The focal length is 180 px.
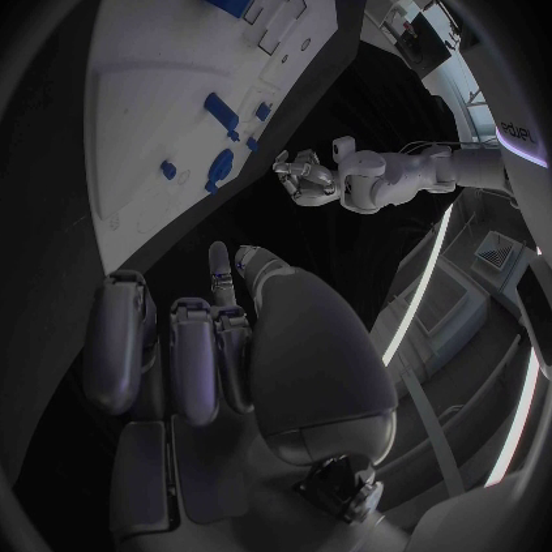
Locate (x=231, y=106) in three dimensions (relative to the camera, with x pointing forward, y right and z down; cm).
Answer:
(20.0, -5.7, -19.2)

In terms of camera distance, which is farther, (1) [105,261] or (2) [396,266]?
(2) [396,266]

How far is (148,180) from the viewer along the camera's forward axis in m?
0.140

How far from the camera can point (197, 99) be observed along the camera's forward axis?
0.412 feet

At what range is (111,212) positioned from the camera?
0.112 meters

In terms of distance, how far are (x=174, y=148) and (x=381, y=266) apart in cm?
127.5

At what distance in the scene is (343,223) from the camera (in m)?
0.926

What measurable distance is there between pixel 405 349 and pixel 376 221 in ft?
4.905

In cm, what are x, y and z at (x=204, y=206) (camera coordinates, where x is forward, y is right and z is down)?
(41.1, -17.9, -14.3)

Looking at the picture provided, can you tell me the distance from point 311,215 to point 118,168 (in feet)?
2.714

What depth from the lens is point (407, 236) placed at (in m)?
1.177

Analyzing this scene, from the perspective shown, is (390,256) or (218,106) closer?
(218,106)

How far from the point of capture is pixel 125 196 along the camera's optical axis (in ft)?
0.397

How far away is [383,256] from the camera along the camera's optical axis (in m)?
1.097

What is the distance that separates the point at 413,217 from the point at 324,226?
33.82 inches

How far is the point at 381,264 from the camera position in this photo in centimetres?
110.4

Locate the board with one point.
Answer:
(148, 95)

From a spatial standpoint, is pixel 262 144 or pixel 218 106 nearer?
pixel 218 106
